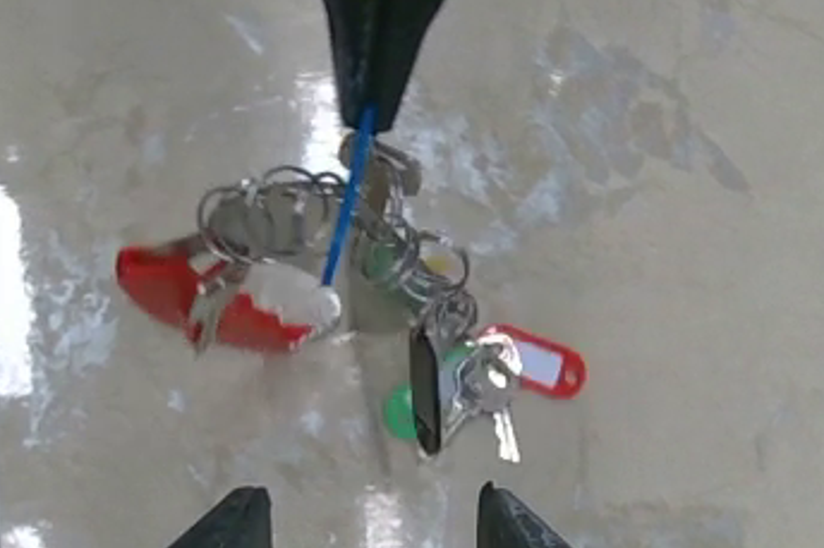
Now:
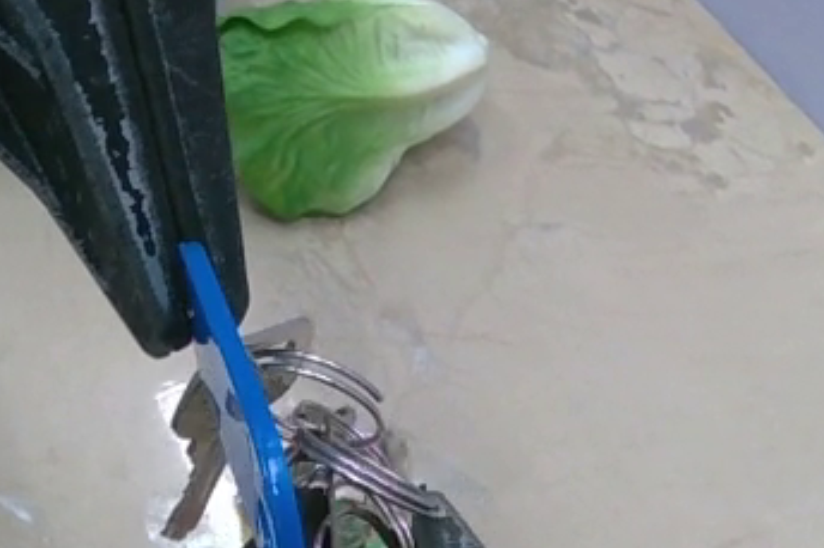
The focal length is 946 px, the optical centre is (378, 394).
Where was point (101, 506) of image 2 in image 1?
hidden
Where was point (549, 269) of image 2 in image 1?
out of view
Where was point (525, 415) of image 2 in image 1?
[814, 121]
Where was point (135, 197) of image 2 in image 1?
moved
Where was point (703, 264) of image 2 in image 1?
out of view
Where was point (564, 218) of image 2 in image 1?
out of view
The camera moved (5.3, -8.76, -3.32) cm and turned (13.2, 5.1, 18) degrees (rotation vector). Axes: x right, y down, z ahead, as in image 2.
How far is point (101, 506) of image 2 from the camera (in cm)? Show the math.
Match in image 1: hidden, so can't triangulate
Depth ≈ 46.8 cm
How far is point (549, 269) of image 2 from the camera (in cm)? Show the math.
Match in image 1: out of view, so can't triangulate
Depth ≈ 57.4 cm
